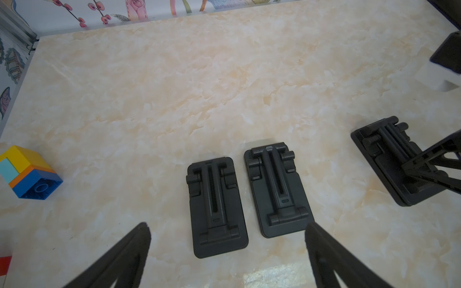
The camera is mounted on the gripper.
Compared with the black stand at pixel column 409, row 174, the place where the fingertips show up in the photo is lower.
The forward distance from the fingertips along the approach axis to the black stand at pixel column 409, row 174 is 10.5cm.
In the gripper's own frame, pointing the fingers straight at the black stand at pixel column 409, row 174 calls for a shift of 23.4cm to the right and 4.3cm down.
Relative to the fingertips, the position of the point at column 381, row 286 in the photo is lower.
